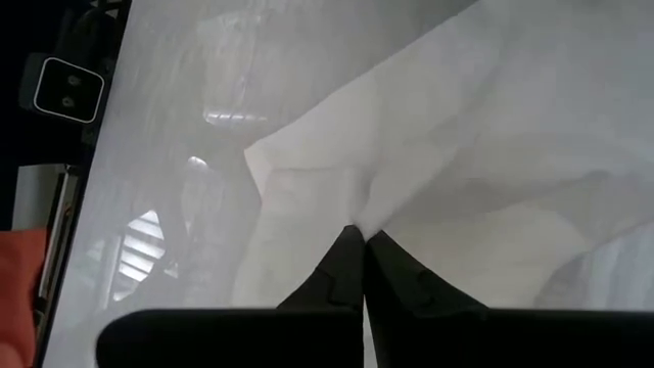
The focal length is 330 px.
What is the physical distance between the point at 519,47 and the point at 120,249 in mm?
316

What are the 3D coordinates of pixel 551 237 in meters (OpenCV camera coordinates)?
(0.109, 0.025, 0.160)

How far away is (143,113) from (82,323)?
0.19 m

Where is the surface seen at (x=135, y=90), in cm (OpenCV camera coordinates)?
(-16.4, -8.1, 27.9)

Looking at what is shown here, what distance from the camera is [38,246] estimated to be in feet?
5.19

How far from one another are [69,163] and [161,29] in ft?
0.49

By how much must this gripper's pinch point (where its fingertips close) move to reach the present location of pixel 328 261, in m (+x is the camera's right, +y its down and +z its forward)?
(-0.011, -0.001, -0.031)

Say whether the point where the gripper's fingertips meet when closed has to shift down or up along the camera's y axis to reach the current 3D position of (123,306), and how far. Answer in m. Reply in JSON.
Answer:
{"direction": "down", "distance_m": 0.079}

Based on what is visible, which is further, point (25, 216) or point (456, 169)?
point (25, 216)

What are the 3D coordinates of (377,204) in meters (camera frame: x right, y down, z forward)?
(0.029, 0.012, 0.196)

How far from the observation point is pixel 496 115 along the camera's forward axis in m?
0.17

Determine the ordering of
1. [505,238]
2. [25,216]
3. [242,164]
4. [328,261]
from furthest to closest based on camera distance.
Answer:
[25,216]
[242,164]
[505,238]
[328,261]

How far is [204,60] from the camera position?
9.91 inches

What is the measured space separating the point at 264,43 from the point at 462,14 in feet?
0.43

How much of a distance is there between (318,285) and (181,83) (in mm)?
246

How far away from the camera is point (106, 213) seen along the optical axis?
280 millimetres

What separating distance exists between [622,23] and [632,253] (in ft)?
0.35

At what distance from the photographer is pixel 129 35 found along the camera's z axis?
28.7 centimetres

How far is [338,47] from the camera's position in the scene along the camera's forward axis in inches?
8.25

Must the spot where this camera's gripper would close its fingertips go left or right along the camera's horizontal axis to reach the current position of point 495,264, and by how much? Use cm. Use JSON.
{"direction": "right", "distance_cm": 7.5}

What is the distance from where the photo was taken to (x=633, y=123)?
151 mm

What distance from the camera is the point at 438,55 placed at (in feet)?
0.61

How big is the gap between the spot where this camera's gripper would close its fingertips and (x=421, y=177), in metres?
0.09

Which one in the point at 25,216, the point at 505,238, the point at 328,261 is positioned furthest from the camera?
the point at 25,216

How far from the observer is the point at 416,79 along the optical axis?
0.622 ft

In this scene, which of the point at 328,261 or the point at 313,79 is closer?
the point at 328,261
